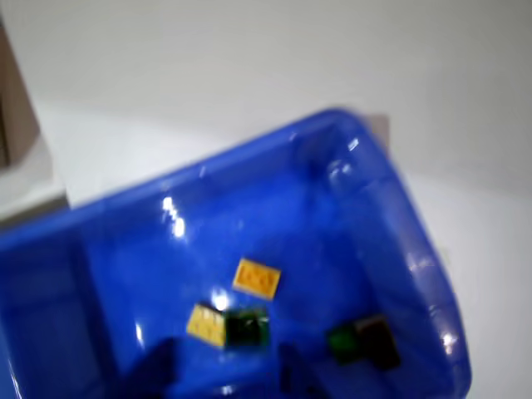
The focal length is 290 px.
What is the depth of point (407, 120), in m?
0.19
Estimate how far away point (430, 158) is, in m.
0.19
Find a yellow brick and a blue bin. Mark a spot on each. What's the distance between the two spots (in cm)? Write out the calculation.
Yellow brick: at (255, 278), depth ≈ 18.7 cm
Blue bin: at (104, 278), depth ≈ 20.3 cm
Gap across the image ≈ 10.6 cm
Depth gap = 20.3 − 18.7 = 1.6 cm
Distance = √(gap across the image² + depth gap²) = √(10.6² + 1.6²) = 10.7 cm
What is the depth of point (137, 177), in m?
0.20
